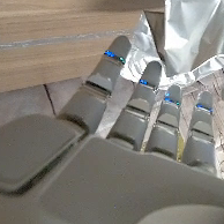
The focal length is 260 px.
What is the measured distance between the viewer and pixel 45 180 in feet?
0.21

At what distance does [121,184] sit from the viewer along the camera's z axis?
0.215 ft

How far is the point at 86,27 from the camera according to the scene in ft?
0.96

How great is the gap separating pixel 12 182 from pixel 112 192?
21 mm

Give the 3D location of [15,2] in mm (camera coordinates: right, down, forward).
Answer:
(-69, -77, 215)

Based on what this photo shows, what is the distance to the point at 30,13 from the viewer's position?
9.34 inches

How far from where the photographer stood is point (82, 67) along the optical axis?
1.656ft

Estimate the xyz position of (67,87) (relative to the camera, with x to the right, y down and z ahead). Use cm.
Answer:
(-8.7, -5.1, 58.8)

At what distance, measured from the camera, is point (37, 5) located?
0.22 meters

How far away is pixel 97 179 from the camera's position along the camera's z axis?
0.07 m

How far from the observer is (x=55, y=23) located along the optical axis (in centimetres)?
27.1

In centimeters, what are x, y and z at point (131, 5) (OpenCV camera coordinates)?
(2.1, -10.2, 26.2)

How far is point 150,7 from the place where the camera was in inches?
10.90
